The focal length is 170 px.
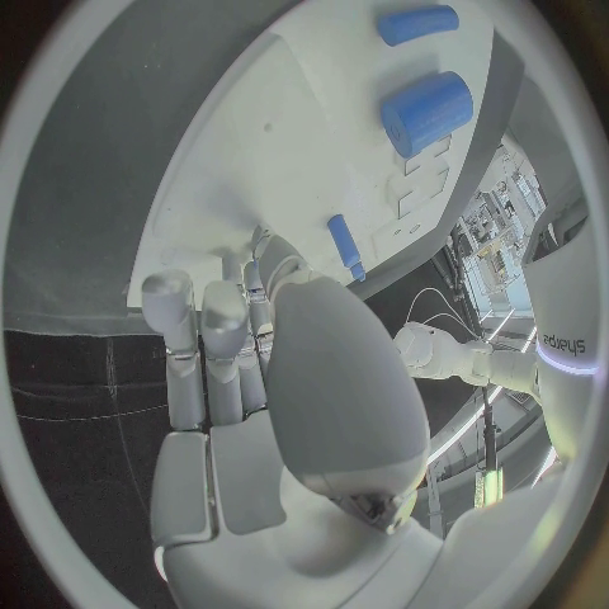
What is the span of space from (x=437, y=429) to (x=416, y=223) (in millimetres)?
1187

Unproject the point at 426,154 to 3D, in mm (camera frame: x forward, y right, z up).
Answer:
(103, 113, 106)

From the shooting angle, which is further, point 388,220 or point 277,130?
point 388,220

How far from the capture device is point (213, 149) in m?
0.069

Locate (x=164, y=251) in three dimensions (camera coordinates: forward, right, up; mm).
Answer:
(116, -114, 35)

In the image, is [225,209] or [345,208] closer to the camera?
[225,209]

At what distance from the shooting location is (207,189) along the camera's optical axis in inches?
3.43

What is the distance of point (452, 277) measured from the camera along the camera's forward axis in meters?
0.616

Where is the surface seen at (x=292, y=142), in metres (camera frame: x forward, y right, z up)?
(0.084, -0.004, 0.076)

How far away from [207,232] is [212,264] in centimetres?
4.1

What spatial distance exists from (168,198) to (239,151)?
0.050 meters

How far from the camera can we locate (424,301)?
0.688 metres

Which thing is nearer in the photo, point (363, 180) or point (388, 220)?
point (363, 180)

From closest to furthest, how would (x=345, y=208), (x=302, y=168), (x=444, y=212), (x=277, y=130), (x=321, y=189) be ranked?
(x=277, y=130) → (x=302, y=168) → (x=321, y=189) → (x=345, y=208) → (x=444, y=212)

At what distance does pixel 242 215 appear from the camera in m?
0.115

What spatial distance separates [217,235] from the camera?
12.1 centimetres

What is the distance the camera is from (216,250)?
135mm

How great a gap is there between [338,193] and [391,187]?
62 millimetres

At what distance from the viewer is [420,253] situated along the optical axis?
46.5cm

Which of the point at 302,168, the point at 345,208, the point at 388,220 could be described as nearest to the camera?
the point at 302,168

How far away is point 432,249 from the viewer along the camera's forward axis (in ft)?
1.635

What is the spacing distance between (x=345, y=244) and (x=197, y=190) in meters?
0.117

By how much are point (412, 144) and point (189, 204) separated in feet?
0.464
